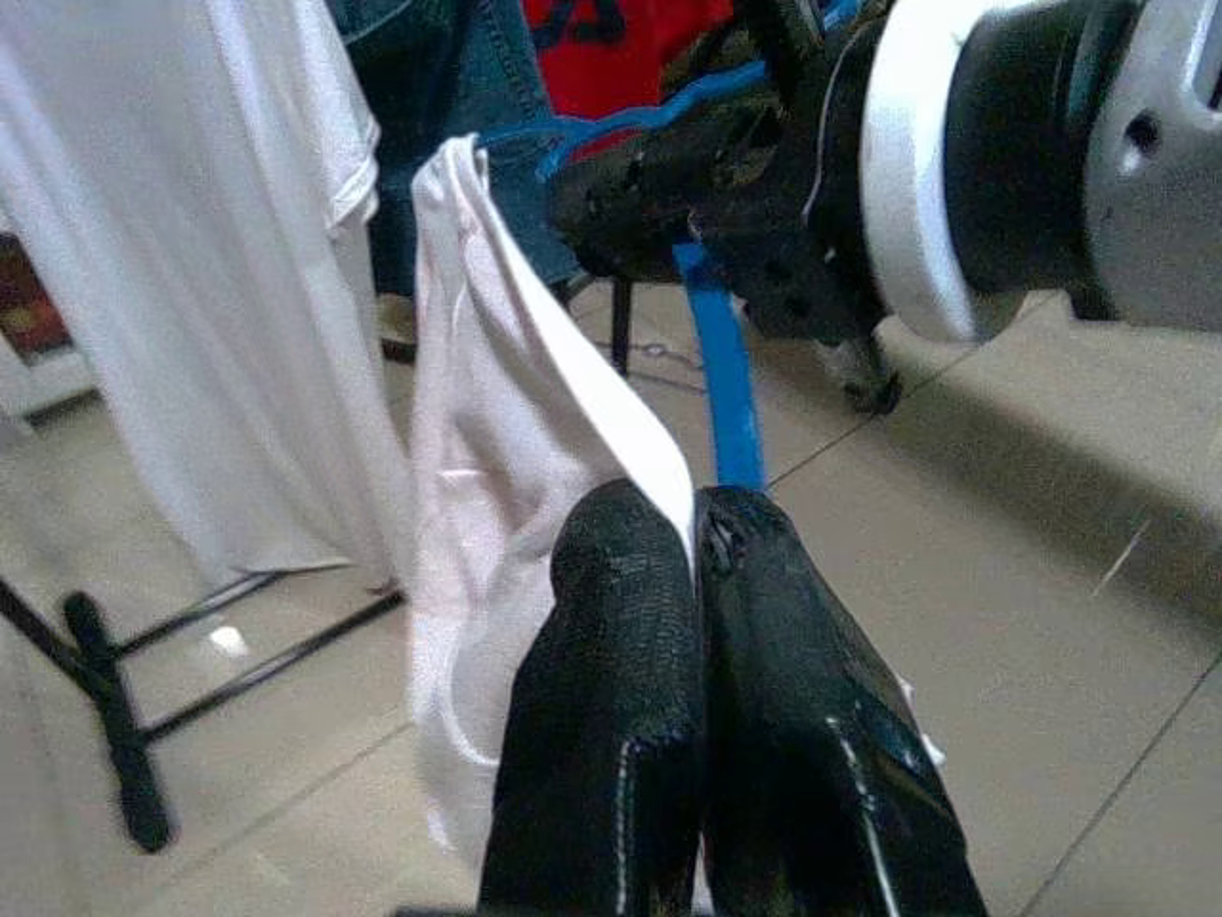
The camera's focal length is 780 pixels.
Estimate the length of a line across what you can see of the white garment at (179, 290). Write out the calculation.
Actual size ≈ 29.7 cm
Edges: (57, 301), (367, 274)
Apparent size = √((367 − 57)² + (301 − 274)²) = 311 px
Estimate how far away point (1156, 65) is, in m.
0.106
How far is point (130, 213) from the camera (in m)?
0.684
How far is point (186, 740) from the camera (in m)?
0.890
